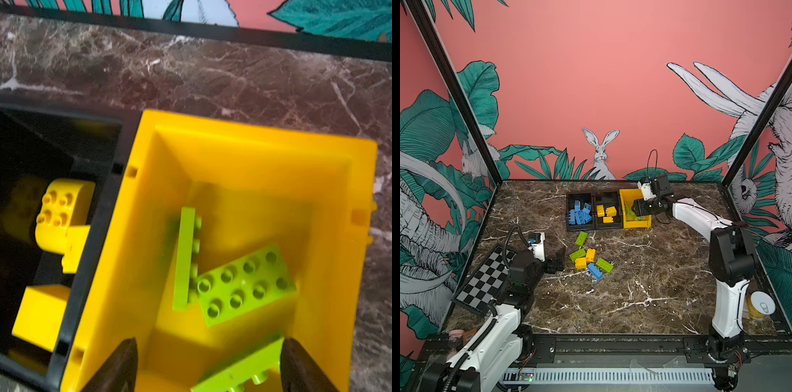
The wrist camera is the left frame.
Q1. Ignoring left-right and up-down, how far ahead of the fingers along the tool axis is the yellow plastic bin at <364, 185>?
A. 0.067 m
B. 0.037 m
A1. B.

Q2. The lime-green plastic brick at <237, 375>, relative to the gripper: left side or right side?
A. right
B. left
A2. A.

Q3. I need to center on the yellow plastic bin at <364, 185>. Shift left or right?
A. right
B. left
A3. A.

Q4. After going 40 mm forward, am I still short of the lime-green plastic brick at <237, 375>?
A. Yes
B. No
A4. B.

